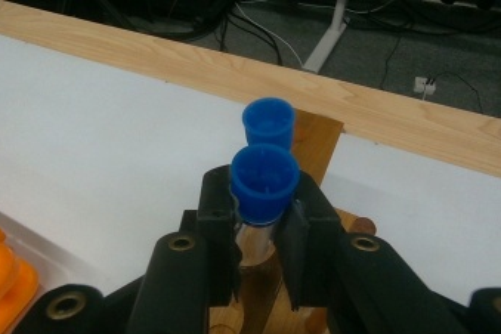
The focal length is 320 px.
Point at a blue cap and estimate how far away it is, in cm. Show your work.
Pixel: (265, 167)
Edge pixels: (265, 145), (265, 223)
Span in the image = 223 - 145 = 78 px
Real span: about 2.1 cm
Distance from the camera = focal length * real span / span in the image = 320 * 2.1 / 78 = 8.6 cm
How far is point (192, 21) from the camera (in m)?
1.558
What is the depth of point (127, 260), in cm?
20.5
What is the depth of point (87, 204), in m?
0.234
